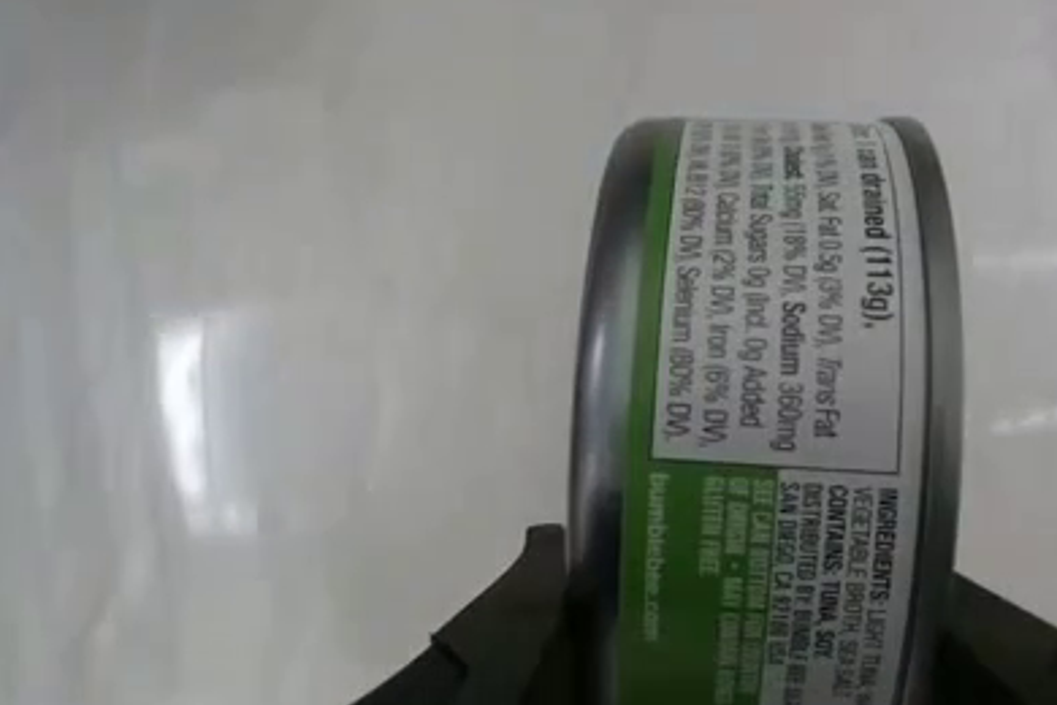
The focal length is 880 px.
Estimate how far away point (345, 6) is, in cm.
23.5
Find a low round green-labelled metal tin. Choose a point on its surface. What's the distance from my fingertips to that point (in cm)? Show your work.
Where the fingertips would meet: at (716, 577), depth ≈ 11.0 cm
Low round green-labelled metal tin: at (768, 399), depth ≈ 7.2 cm
Ahead = object depth - fingertip depth = 7.2 - 11.0 = -3.8 cm
Right of the fingertips ≈ 0.1 cm
Down from the fingertips ≈ -2.1 cm
Straight-line distance = √(ahead² + right² + down²) = √((-3.8)² + 0.1² + (-2.1)²) = 4.3 cm
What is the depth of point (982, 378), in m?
0.283
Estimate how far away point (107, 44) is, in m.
0.220
